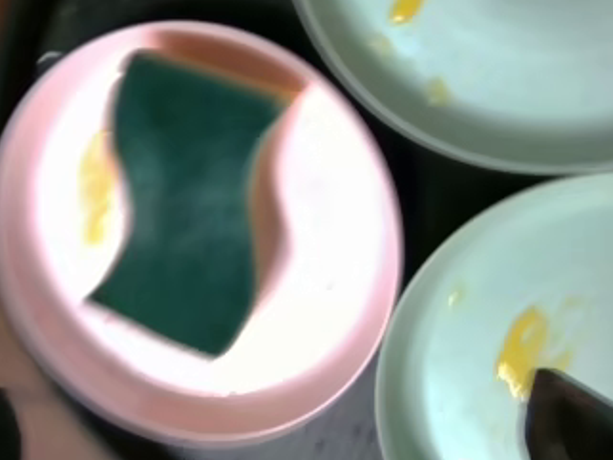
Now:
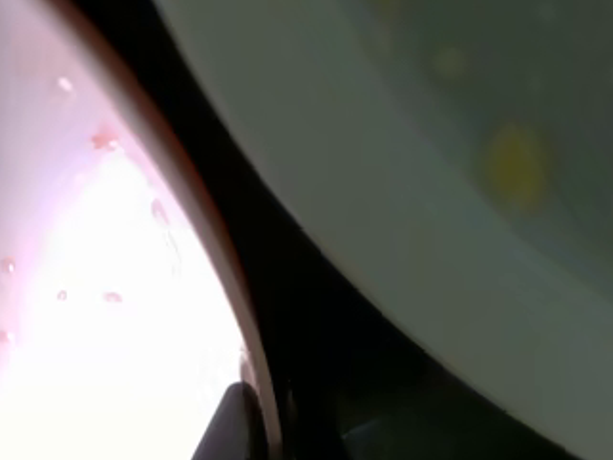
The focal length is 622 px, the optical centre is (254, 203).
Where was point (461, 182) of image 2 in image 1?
[402, 107]
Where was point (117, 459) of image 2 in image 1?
[293, 261]
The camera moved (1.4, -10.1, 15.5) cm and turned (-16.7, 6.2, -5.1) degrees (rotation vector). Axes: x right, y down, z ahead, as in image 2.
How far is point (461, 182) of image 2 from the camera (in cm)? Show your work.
In image 1: (402, 107)
Lens distortion: small
Without the rotation = (402, 107) rotated by (16.7, -6.2, 5.1) degrees = (359, -77)
Shift in y = -77 - 182 = -259 px
Pixels from centre = -77 - 203 = -280 px
Depth = (focal length * move down - pixels from centre * move ahead) / shift = (622 * (-10.1) - (-280) * 15.5) / (-259) = (-6282.2 - (-4340)) / (-259) = -1942.2 / (-259) = 7.5 cm
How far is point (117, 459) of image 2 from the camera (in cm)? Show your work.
In image 1: (293, 261)
Lens distortion: small
Without the rotation = (293, 261) rotated by (16.7, -6.2, 5.1) degrees = (228, 78)
Shift in y = 78 - 459 = -381 px
Pixels from centre = 78 - 203 = -125 px
Depth = (focal length * move down - pixels from centre * move ahead) / shift = (622 * (-10.1) - (-125) * 15.5) / (-381) = (-6282.2 - (-1937.5)) / (-381) = -4344.7 / (-381) = 11.4 cm
